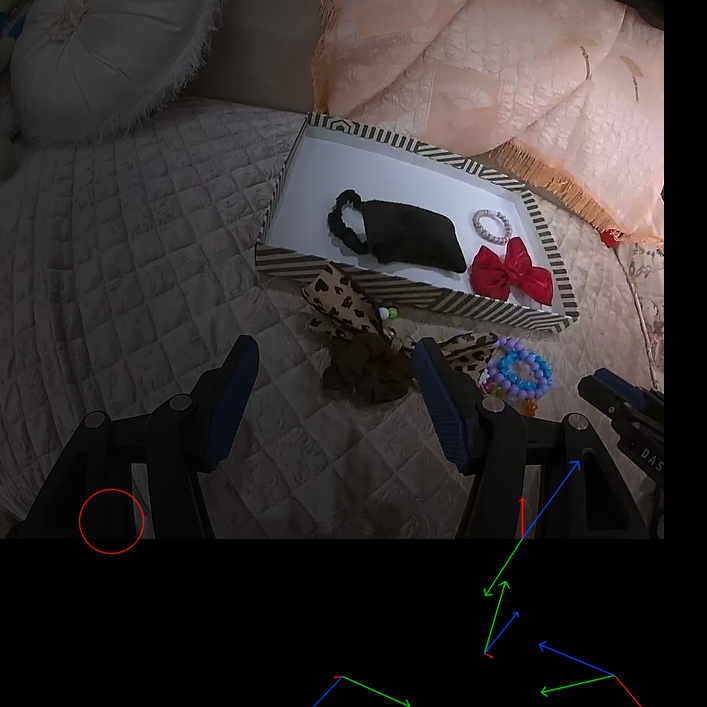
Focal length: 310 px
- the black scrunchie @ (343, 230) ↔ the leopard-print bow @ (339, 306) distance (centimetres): 9.2
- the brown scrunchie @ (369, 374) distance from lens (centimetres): 19.4
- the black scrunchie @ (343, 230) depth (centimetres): 27.1
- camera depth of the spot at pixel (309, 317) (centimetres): 23.5
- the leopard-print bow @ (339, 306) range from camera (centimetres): 20.0
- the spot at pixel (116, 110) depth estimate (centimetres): 28.4
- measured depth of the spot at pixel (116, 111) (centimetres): 28.6
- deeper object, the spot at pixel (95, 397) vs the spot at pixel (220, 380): spot at pixel (95, 397)
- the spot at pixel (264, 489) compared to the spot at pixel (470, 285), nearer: spot at pixel (264, 489)
